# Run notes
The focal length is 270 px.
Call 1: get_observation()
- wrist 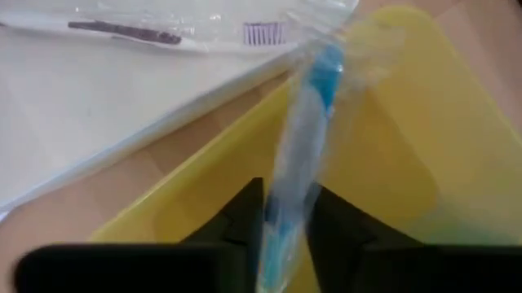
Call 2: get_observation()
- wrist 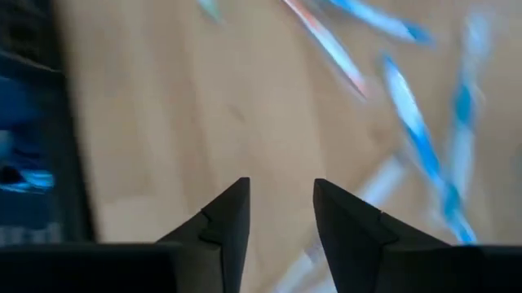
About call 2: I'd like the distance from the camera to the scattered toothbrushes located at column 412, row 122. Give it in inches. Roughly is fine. 9
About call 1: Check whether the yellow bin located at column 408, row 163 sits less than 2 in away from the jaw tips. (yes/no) no
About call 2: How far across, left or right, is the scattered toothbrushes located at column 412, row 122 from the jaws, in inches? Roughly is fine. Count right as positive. +5
